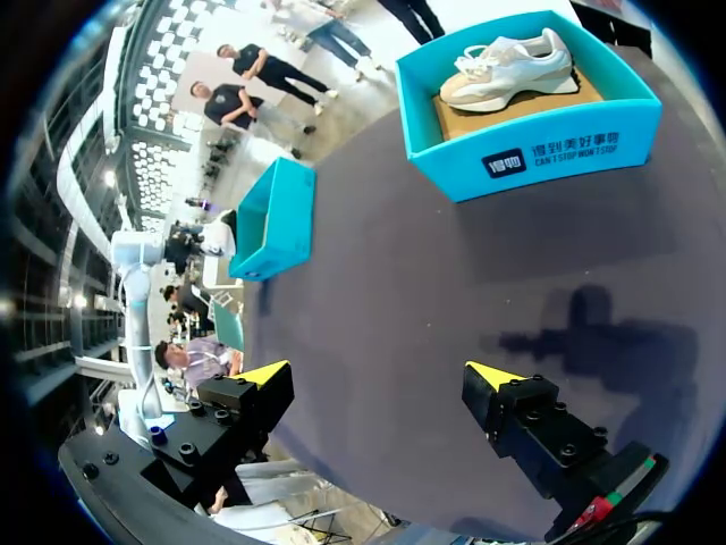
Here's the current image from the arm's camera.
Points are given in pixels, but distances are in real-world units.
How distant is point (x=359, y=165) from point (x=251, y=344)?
80.4 cm
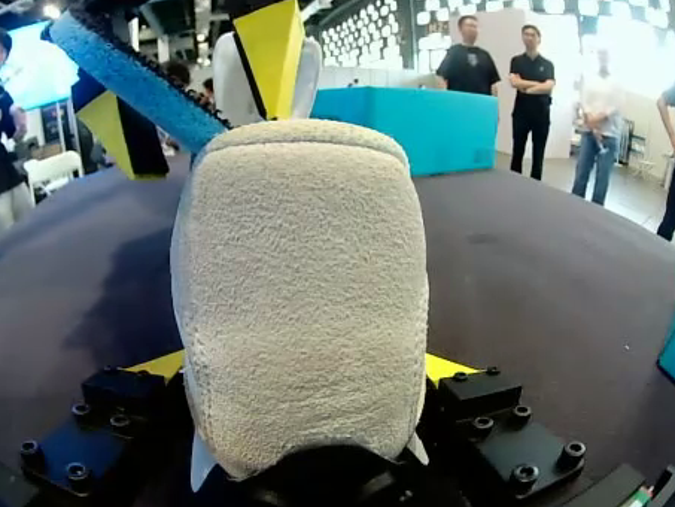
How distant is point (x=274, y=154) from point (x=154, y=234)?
30.0 cm
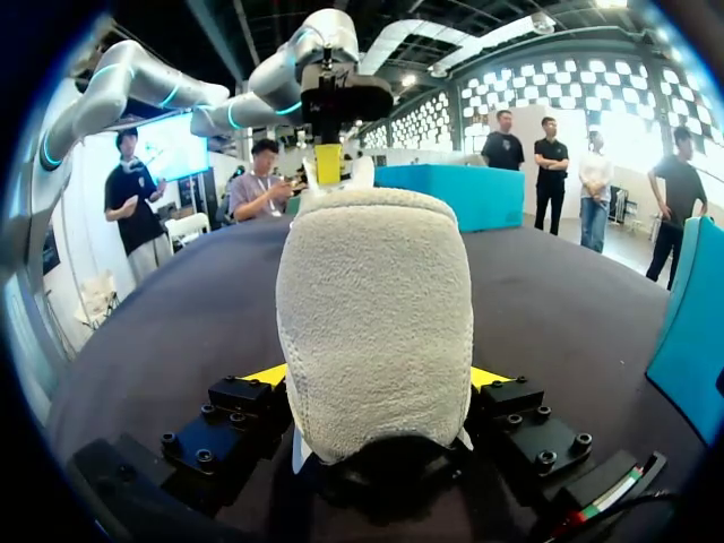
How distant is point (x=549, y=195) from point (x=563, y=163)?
45.7 cm
